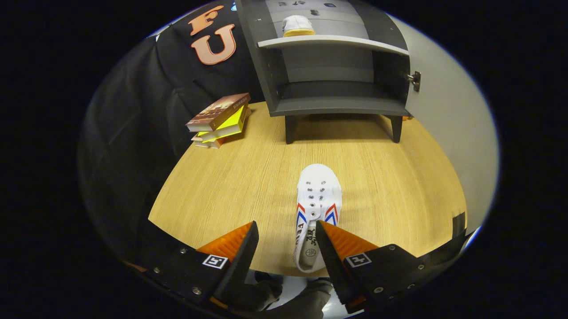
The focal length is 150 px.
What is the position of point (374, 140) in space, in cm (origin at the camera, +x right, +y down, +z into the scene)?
(25.2, -8.2, 36.4)

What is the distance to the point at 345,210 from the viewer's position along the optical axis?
10.05 inches

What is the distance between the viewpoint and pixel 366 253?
0.219 feet

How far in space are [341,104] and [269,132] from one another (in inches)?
10.01

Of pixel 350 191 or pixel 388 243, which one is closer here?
pixel 388 243

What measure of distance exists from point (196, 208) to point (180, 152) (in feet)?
2.361

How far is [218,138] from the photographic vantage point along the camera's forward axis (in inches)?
17.73

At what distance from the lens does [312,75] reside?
452 millimetres

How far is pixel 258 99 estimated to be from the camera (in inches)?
26.75

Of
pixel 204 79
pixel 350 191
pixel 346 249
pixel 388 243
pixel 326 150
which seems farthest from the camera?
pixel 204 79

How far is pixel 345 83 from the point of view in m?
0.411

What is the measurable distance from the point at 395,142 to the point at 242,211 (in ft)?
1.524

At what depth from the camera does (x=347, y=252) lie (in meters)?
0.079

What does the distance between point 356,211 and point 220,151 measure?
0.434 meters

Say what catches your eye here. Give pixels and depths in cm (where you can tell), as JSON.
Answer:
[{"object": "wooden table", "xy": [230, 186], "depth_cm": 34.2}, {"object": "dark grey shoe cabinet", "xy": [329, 75], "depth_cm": 43.8}, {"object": "white canvas shoe", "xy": [317, 201]}]

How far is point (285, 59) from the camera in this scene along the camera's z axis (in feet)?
1.301

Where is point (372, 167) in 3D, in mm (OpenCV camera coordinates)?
(202, 7, 309)

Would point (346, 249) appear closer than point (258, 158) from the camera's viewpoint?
Yes
